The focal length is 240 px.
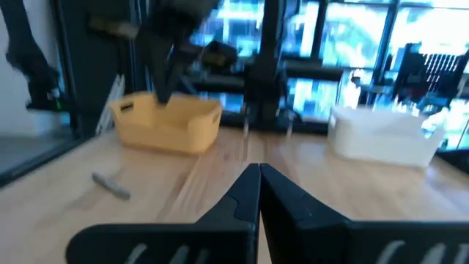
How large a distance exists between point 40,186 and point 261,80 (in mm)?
444

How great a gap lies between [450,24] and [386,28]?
760 millimetres

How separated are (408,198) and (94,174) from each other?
47.0 centimetres

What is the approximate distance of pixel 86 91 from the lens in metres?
2.716

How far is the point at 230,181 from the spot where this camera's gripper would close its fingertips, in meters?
0.264

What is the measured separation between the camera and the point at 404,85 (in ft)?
6.593

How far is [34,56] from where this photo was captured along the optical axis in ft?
1.961

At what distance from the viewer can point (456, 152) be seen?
474mm

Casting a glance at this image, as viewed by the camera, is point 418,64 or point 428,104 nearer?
point 418,64

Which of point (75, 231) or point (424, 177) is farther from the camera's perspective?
point (424, 177)

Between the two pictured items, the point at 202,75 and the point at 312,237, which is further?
the point at 202,75

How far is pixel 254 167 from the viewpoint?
0.328 feet

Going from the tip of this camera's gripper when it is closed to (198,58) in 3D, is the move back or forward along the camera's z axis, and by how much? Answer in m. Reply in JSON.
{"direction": "forward", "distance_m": 0.180}

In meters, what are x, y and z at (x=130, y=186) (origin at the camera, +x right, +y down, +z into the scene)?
(-0.154, 0.077, 0.335)

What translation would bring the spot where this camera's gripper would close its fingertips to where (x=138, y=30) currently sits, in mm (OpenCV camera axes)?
(-124, -134, 157)

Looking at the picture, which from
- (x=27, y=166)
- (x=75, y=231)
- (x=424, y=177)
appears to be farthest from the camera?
(x=424, y=177)

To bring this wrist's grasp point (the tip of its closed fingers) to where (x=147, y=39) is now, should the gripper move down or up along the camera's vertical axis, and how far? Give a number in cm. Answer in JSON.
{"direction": "up", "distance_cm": 12.3}

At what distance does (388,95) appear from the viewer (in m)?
2.090

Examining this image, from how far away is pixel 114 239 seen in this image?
3.5 cm

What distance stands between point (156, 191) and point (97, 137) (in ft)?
0.814

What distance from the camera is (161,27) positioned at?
26.4 cm

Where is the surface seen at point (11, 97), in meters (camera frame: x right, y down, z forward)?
(-2.311, -0.348, 2.374)

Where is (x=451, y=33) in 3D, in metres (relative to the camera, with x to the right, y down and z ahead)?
(2.755, -1.286, 3.053)

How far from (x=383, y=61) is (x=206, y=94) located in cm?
320.0

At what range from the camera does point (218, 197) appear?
1.066 feet

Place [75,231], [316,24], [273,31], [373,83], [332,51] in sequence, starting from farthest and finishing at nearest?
[332,51] > [373,83] > [316,24] > [273,31] > [75,231]

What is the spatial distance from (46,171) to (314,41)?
1.354 metres
